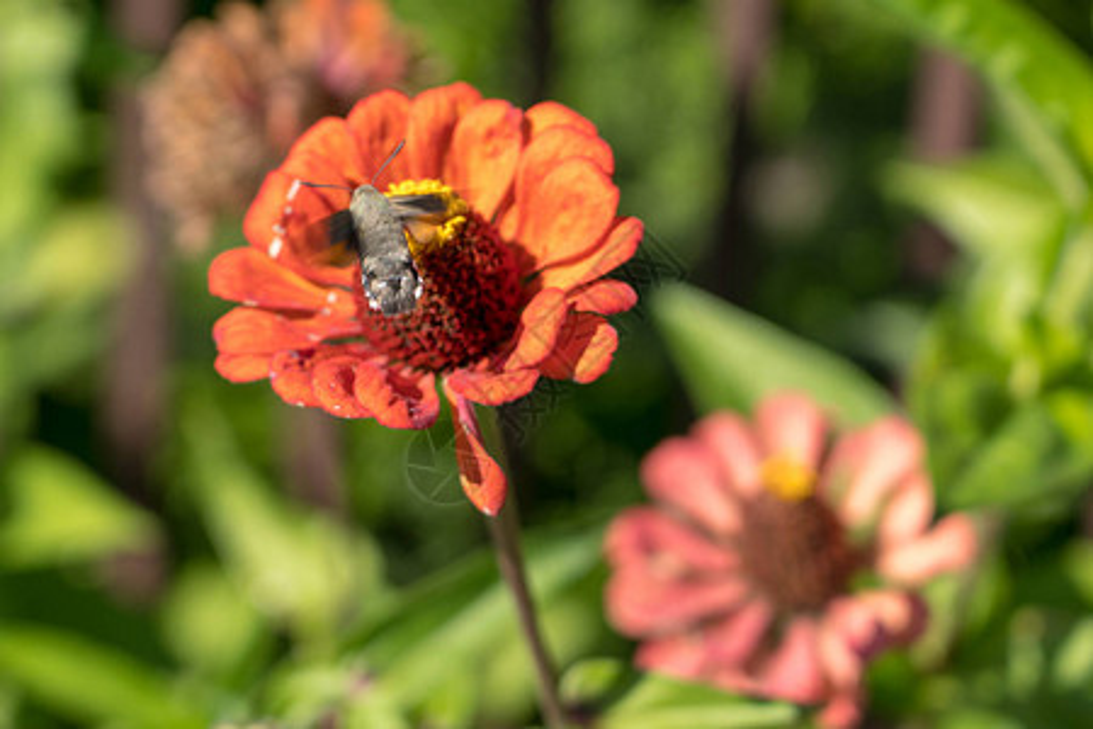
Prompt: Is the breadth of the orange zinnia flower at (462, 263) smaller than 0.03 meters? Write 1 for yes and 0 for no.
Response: 0

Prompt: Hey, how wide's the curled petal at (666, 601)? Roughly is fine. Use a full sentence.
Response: The curled petal at (666, 601) is approximately 0.01 meters in width.

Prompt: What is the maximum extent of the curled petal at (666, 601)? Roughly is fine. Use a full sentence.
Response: The real-world length of the curled petal at (666, 601) comes to approximately 0.03 meters.

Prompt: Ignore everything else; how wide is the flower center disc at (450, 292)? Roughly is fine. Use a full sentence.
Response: From the image, the width of the flower center disc at (450, 292) is estimated at 0.03 meters.

